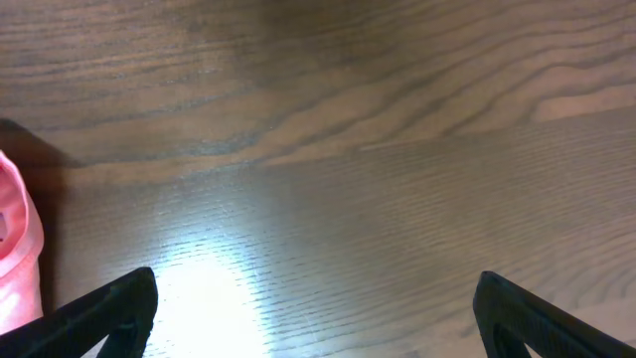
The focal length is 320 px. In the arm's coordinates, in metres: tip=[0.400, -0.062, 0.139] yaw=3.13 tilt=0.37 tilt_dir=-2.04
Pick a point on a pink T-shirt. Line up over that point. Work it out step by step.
Pink T-shirt: at (21, 225)
Spot straight below the gripper: (281, 204)
Offset right in the image ~ -0.166 m
Offset up in the image ~ -0.008 m
Image right, in the arm's axes = (cos(yaw), sin(yaw)) = (cos(3.13), sin(3.13)) = (-1.000, 0.012)
Image up, in the arm's axes = (-sin(yaw), cos(yaw)) = (-0.012, -1.000)
Move = offset right * image right + offset up * image up = -0.166 * (-1.000, 0.012) + (-0.008) * (-0.012, -1.000) = (0.166, 0.006) m
New position = tip + move = (0.400, -0.062) + (0.166, 0.006) = (0.566, -0.056) m
Length of the move = sqrt(0.166**2 + 0.006**2) = 0.166 m
Lined up before moving (within 0.02 m)? 0.166 >= 0.02, so no
